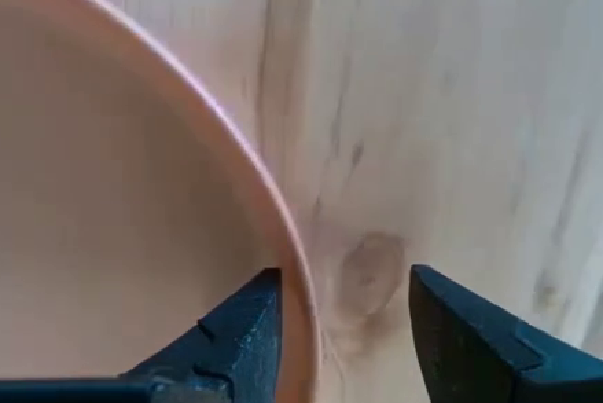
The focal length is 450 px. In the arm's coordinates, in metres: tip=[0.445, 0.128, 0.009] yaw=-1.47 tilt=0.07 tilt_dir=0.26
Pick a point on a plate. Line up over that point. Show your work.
Plate: pixel (25, 209)
Spot straight below the gripper: (345, 266)
Error right in the image ~ -0.082 m
Error up in the image ~ 0.017 m
Image right, in the arm's axes = (cos(yaw), sin(yaw)) = (cos(-1.47), sin(-1.47)) = (0.101, -0.995)
Image up, in the arm's axes = (-sin(yaw), cos(yaw)) = (0.995, 0.101)
Move = error right * image right + error up * image up = -0.082 * (0.101, -0.995) + 0.017 * (0.995, 0.101) = (0.009, 0.083) m
Target = tip + move = (0.445, 0.128) + (0.009, 0.083) = (0.454, 0.211) m
Length of the move = sqrt(0.009**2 + 0.083**2) = 0.083 m
Lined up before moving (within 0.02 m)? 0.083 >= 0.02, so no
